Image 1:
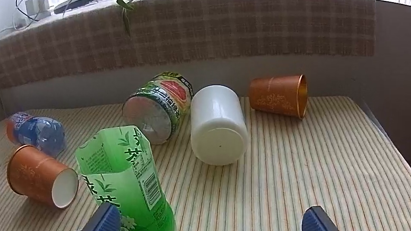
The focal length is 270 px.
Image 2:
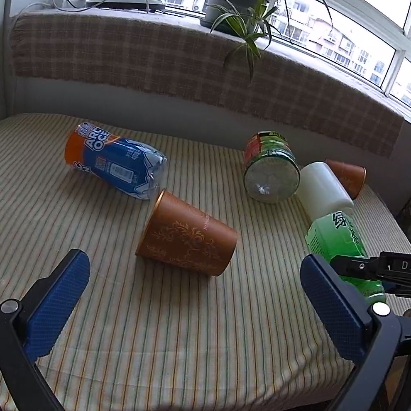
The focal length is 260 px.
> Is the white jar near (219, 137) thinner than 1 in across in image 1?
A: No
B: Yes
A
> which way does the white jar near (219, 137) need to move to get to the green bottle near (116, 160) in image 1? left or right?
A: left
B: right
A
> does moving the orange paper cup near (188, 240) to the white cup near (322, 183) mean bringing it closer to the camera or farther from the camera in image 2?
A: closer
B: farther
B
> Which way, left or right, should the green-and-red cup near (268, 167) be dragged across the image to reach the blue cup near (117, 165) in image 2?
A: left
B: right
A
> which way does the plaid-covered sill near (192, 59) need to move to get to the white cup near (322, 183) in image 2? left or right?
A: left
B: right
B
